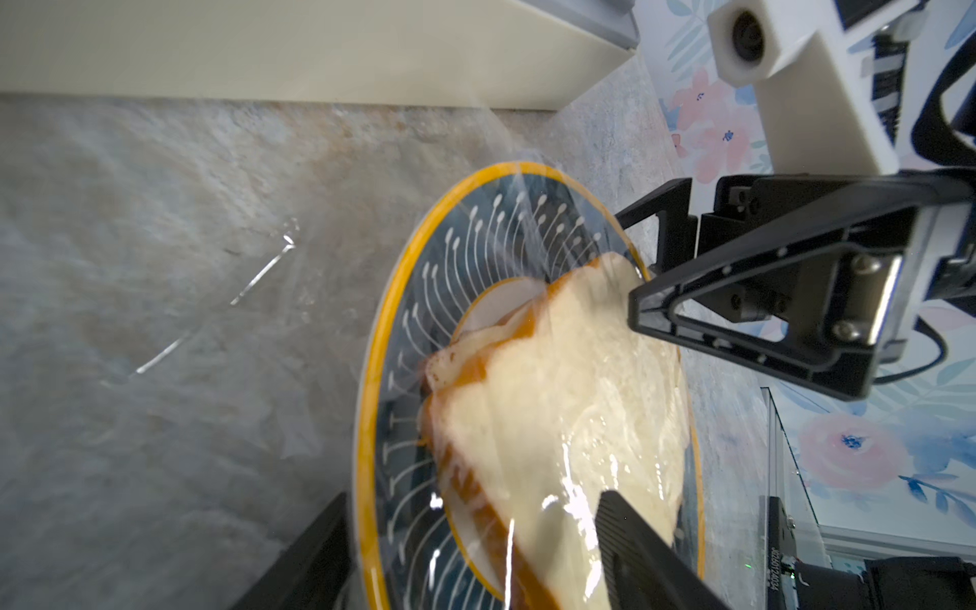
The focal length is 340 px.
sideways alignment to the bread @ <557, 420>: Right: 2.4 centimeters
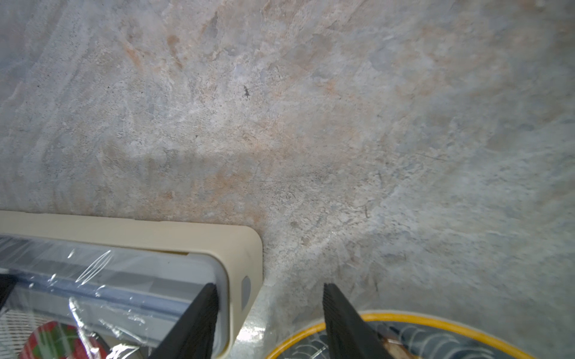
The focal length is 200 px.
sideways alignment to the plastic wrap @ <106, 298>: Left: 9.5 centimeters
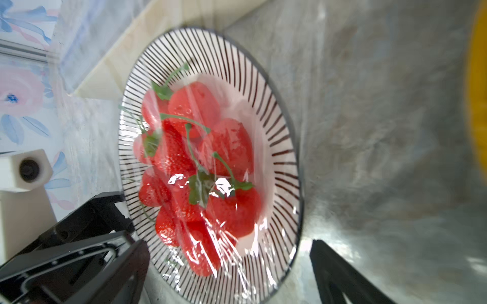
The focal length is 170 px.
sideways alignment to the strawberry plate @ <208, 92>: Left: 2.1 centimeters
